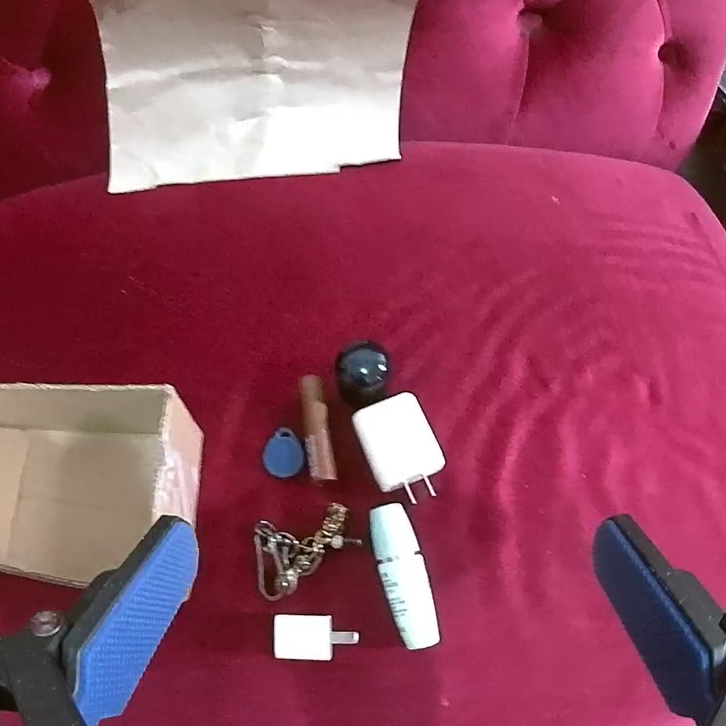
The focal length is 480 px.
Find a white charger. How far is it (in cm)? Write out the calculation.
Location: (399, 450)
Opposite edges: (381, 400), (415, 482)
Span in the image = √((415 − 381)² + (482 − 400)²) = 89 px
Physical span ≈ 5.6 cm
Distance = focal length × physical span / span in the image = 480 × 5.6 / 89 = 30.2 cm
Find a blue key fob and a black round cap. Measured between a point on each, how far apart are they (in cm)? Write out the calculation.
Blue key fob: pixel (280, 456), depth ≈ 31.2 cm
Black round cap: pixel (362, 369), depth ≈ 30.7 cm
Difference in the image plane ≈ 8.0 cm
Depth difference = 31.2 − 30.7 = 0.5 cm
Straight-line distance = √(difference in the image plane² + depth difference²) = √(8.0² + 0.5²) = 8.0 cm
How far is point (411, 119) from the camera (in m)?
0.47
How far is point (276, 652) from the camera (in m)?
0.23
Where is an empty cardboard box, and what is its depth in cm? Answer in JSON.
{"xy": [54, 479], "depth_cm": 28.3}
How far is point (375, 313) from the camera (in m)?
0.37
